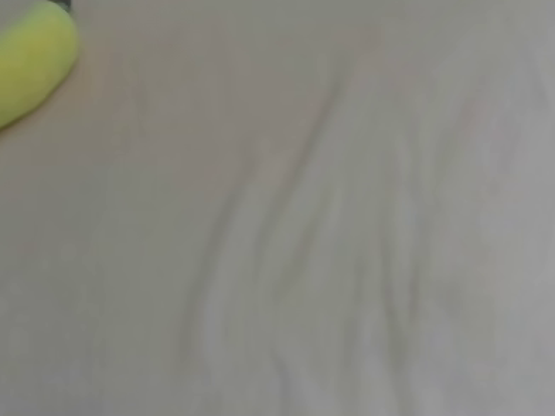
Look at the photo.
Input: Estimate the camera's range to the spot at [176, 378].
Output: roughly 42.4 cm
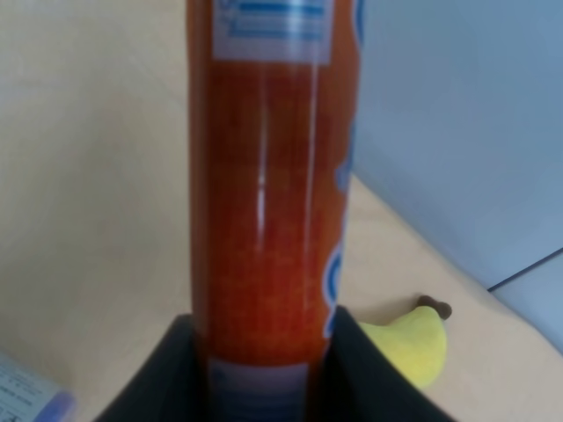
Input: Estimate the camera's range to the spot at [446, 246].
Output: roughly 45.1 cm
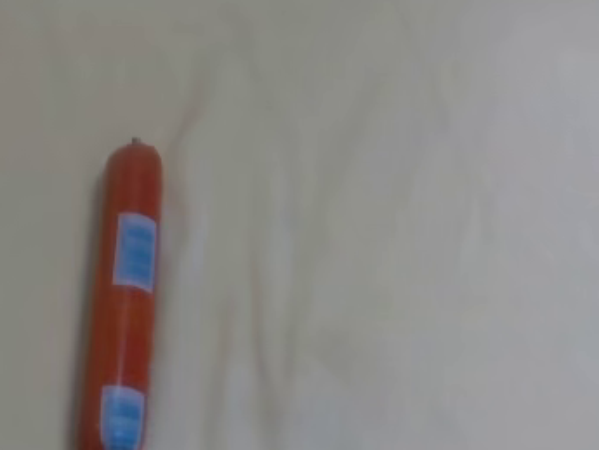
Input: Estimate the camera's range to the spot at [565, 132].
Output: roughly 51.6 cm
